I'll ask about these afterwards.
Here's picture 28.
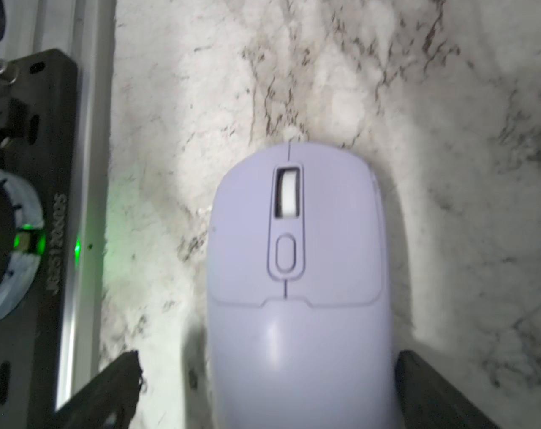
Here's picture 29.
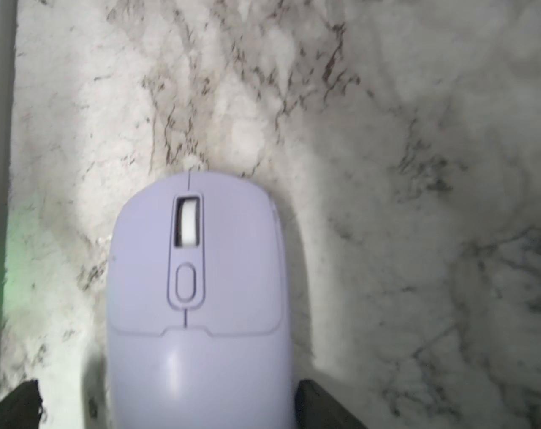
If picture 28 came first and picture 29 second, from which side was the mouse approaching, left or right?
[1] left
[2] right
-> 2
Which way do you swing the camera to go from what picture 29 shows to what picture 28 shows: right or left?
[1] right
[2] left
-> 2
